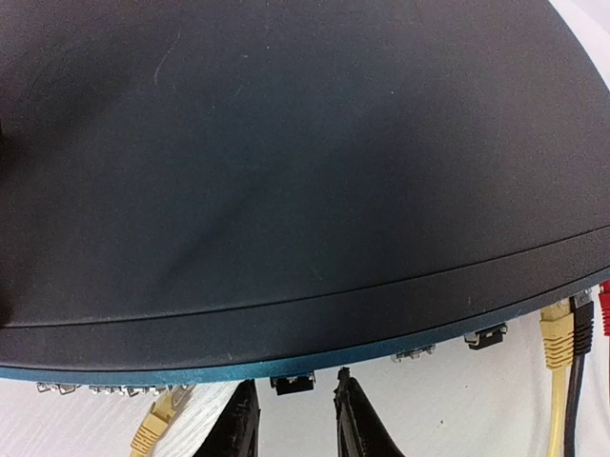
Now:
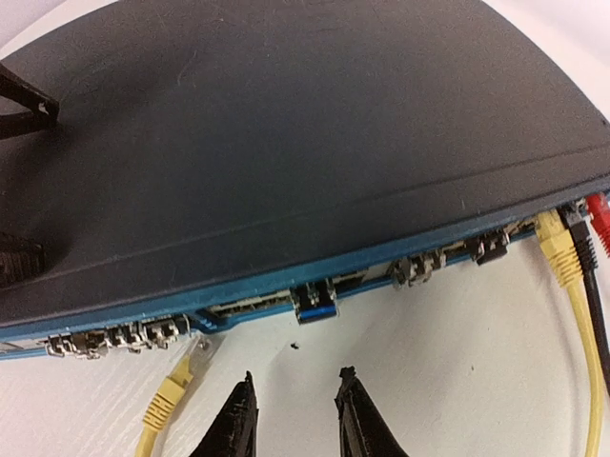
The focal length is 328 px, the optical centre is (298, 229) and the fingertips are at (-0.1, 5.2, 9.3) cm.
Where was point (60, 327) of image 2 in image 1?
[41, 378]
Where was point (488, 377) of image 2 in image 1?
[455, 429]
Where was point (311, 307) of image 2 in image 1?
[288, 385]
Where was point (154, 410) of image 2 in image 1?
[141, 439]
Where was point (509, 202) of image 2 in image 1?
[518, 297]
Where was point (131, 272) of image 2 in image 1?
[106, 341]
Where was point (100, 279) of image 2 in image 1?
[76, 341]
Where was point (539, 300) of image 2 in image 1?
[525, 363]
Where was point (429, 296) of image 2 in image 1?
[412, 363]
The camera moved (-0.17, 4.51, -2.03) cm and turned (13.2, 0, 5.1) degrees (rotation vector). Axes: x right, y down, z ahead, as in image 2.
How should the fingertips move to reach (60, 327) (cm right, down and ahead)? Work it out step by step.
Match in image 1: (41, 378)
Lens distortion: too large to triangulate
Estimated depth ≈ 9.0 cm
Right of the camera ≈ -8.3 cm
Down from the camera ≈ 3.5 cm
From the fingertips = (right, down, depth) - fingertips = (-8.3, 3.5, 9.0) - (-0.1, 5.2, 9.3) = (-8.2, -1.7, -0.3) cm
Between the fingers? no
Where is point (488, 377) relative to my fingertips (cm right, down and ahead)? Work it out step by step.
Match in image 1: (455, 429)
Lens distortion: too large to triangulate
Estimated depth ≈ 11.2 cm
Right of the camera ≈ 8.0 cm
Down from the camera ≈ 6.2 cm
From the fingertips = (right, down, depth) - fingertips = (8.0, 6.2, 11.2) - (-0.1, 5.2, 9.3) = (8.1, 1.0, 1.9) cm
Between the fingers? no
